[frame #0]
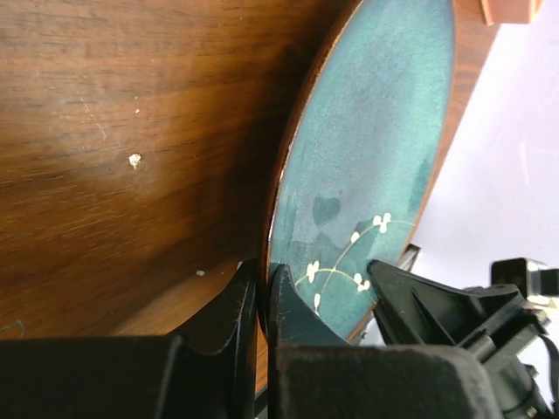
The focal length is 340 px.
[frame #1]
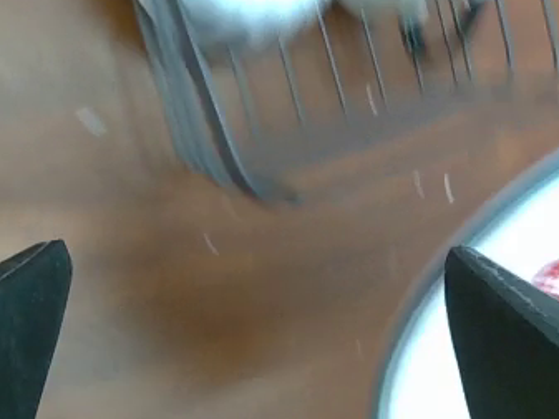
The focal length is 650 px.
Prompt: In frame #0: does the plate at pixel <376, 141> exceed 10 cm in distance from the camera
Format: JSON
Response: {"answer": true}

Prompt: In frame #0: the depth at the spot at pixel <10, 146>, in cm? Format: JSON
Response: {"answer_cm": 7.6}

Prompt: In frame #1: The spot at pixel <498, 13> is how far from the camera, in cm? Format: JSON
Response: {"answer_cm": 46.0}

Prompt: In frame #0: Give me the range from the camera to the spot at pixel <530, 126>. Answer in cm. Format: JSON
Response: {"answer_cm": 46.0}

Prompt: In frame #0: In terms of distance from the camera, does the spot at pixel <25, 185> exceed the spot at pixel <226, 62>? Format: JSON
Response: {"answer": false}

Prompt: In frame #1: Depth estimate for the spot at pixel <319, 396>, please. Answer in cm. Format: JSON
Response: {"answer_cm": 38.7}

